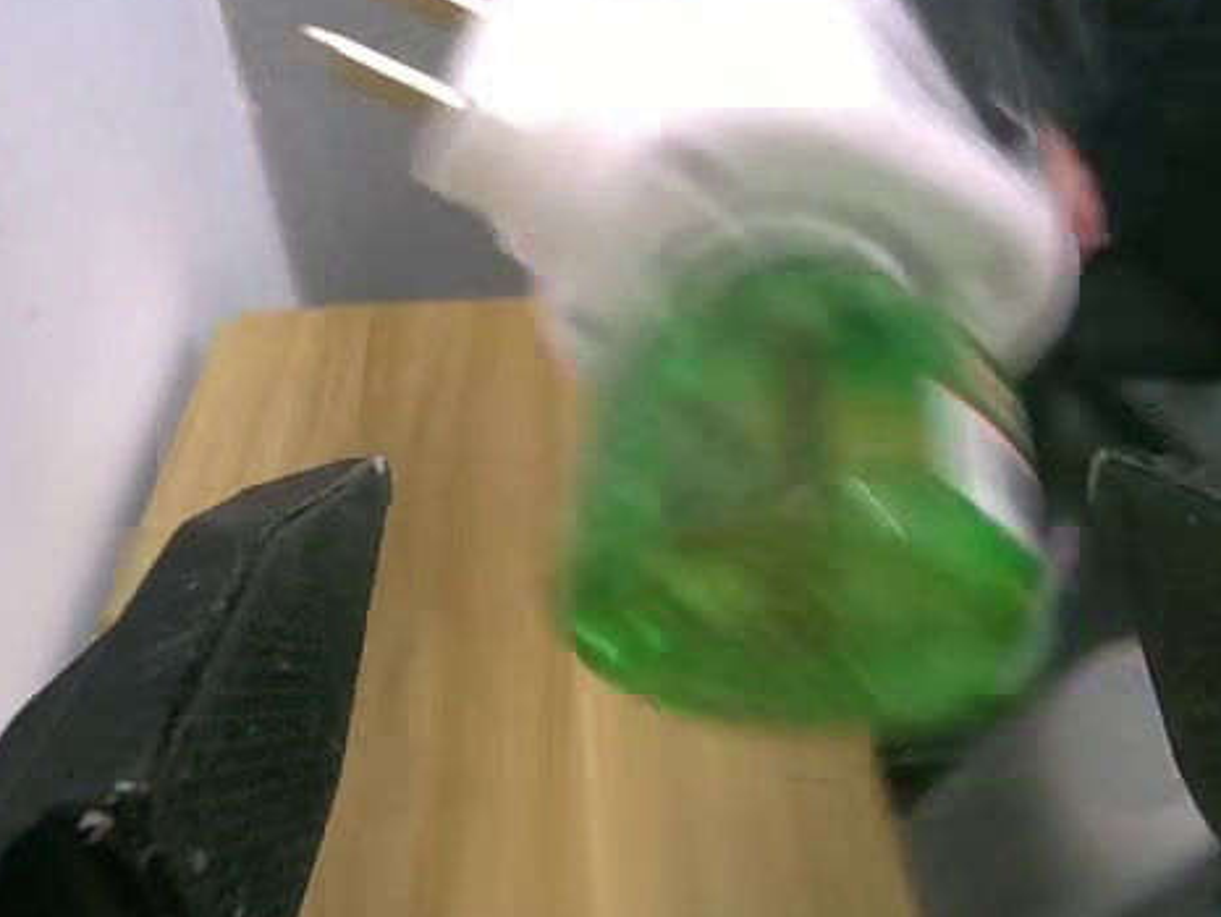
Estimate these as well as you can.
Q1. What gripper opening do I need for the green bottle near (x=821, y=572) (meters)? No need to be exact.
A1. ~0.04 m.

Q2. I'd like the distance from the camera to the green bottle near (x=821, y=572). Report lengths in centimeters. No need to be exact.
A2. ~8 cm.

